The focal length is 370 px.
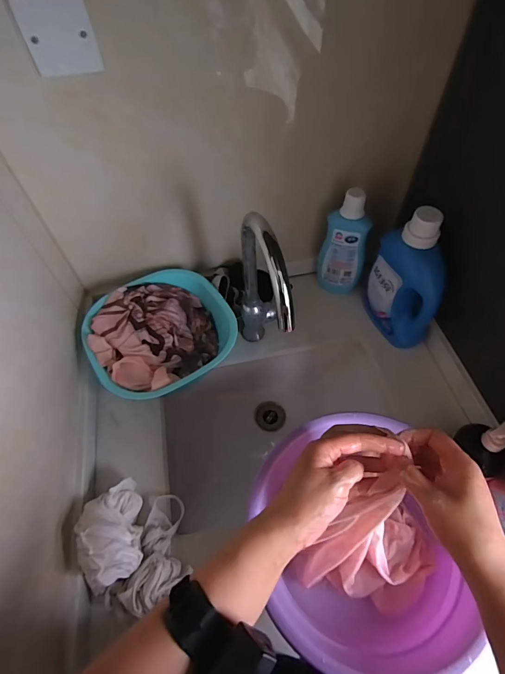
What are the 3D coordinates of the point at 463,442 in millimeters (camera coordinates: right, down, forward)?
(335, 168, 590)

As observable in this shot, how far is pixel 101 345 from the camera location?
0.69m

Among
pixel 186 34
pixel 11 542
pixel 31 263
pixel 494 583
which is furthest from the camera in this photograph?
pixel 31 263

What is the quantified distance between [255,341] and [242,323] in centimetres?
5.2

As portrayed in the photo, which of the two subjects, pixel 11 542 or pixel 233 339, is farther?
pixel 233 339

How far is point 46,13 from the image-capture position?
455mm

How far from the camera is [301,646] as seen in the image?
427 mm

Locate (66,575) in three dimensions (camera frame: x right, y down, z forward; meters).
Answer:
(-0.265, 0.341, 0.529)

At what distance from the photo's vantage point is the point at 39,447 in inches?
20.96

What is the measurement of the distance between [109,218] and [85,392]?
1.112 ft

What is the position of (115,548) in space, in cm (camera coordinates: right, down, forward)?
(-18.6, 28.7, 50.5)

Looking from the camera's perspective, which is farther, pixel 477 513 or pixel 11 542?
pixel 11 542

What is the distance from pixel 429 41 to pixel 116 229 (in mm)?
625

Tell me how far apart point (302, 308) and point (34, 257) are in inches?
22.63

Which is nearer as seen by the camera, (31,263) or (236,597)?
(236,597)

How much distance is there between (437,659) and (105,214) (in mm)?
843

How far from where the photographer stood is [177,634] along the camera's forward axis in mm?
294

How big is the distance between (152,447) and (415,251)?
60.7 cm

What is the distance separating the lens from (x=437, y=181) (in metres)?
0.68

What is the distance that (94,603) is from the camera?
553 millimetres

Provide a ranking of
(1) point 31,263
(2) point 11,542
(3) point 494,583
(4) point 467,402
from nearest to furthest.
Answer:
(3) point 494,583 < (2) point 11,542 < (1) point 31,263 < (4) point 467,402

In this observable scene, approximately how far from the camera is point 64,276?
72.7cm

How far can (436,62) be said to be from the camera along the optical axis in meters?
0.60
